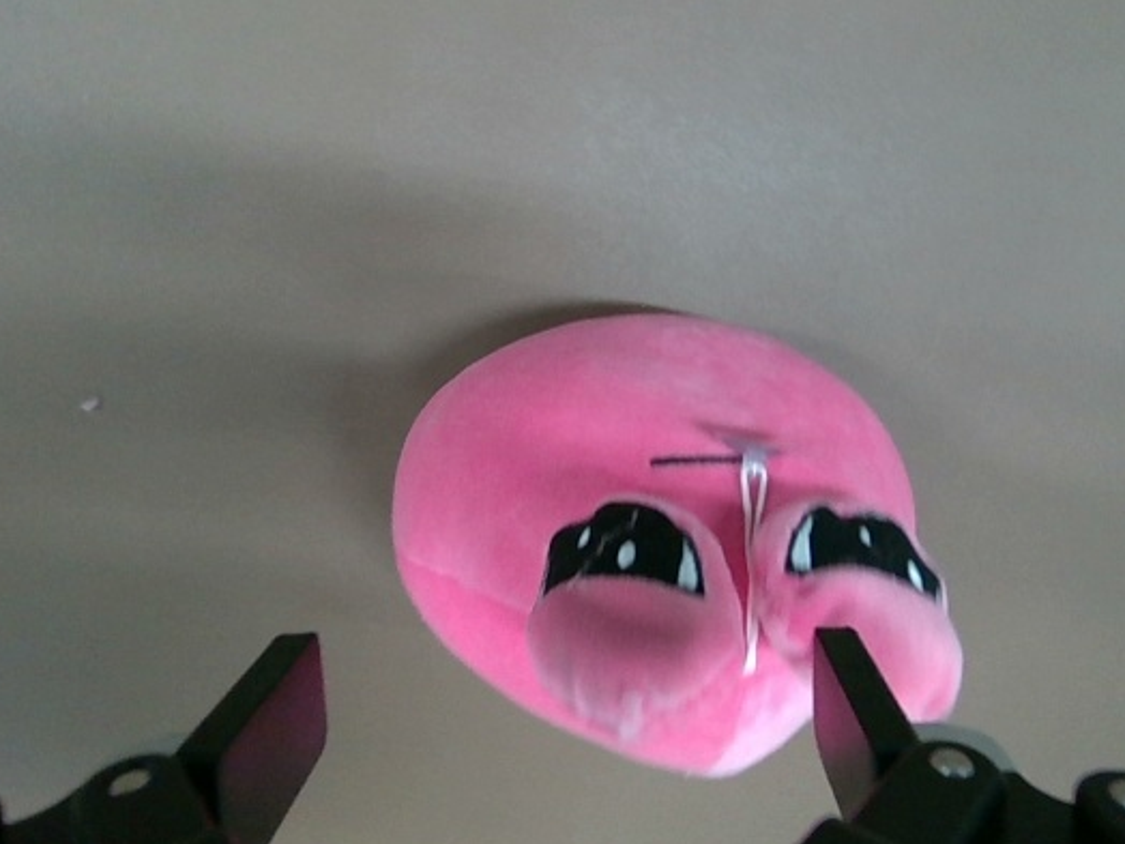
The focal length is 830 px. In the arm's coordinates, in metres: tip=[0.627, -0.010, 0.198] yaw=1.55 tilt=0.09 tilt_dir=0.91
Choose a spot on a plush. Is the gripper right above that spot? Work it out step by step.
Plush: at (645, 499)
Spot straight below the gripper: (565, 580)
Error right in the picture ≈ 0.022 m
Error up in the picture ≈ 0.009 m
Picture right, in the arm's axes = (cos(yaw), sin(yaw)) = (cos(1.55), sin(1.55)) = (0.021, 1.000)
Picture up, in the arm's axes = (-sin(yaw), cos(yaw)) = (-1.000, 0.021)
Move = error right · picture right + error up · picture up = 0.022 · (0.021, 1.000) + 0.009 · (-1.000, 0.021) = (-0.009, 0.022) m
Target = tip + move = (0.627, -0.010) + (-0.009, 0.022) = (0.618, 0.012) m
Distance to move = √((-0.009)² + 0.022²) = 0.024 m
Lined up (within 0.02 m)? 0.024 ≥ 0.02, so no
